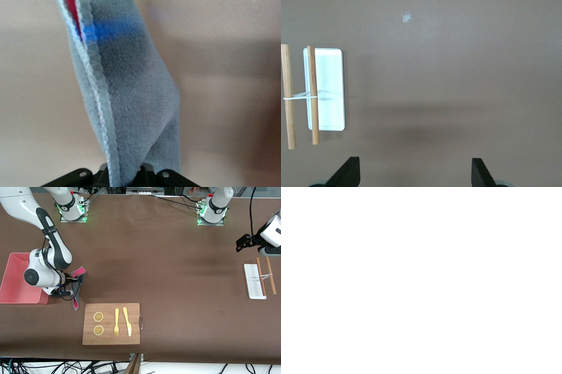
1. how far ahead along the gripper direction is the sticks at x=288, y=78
25.9 centimetres ahead.
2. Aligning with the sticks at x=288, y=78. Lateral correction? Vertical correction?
Roughly 30.2 centimetres to the left and 6.6 centimetres up.
